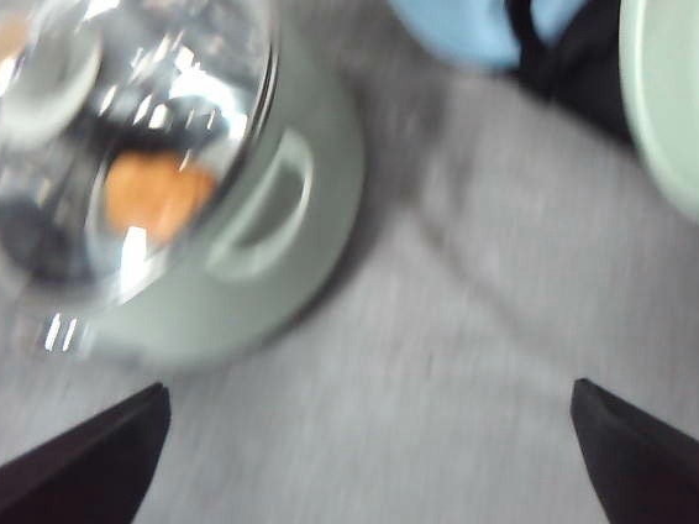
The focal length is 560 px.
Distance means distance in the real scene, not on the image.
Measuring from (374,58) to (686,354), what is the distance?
300mm

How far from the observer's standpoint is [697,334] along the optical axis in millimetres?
288

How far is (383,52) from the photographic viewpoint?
0.436m

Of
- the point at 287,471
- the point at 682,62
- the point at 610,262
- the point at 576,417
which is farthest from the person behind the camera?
the point at 287,471

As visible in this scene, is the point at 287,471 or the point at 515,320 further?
the point at 287,471

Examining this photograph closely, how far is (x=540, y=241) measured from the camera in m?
0.337

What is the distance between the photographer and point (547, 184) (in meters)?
0.347

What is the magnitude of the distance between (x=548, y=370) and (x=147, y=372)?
289mm

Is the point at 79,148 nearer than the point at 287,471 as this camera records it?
No

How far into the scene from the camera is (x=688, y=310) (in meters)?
0.293

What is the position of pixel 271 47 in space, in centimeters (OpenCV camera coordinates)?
(-4.0, -10.9, 28.8)

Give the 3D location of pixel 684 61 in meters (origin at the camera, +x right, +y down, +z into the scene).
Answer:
(0.147, -0.088, 0.240)

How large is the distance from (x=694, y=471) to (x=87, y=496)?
0.092 metres

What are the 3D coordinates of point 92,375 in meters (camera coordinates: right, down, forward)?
(-0.202, 0.089, 0.450)

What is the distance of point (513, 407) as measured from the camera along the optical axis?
31.0 centimetres

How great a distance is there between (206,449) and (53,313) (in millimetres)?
145

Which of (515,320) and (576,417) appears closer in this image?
(576,417)

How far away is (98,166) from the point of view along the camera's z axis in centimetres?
41.4

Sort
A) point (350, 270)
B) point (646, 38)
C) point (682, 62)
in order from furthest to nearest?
point (350, 270) → point (682, 62) → point (646, 38)

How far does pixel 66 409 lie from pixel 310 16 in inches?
14.88

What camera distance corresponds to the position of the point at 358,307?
371 mm

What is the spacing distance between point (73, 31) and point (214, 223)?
13.1cm

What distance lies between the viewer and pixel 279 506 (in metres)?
0.346
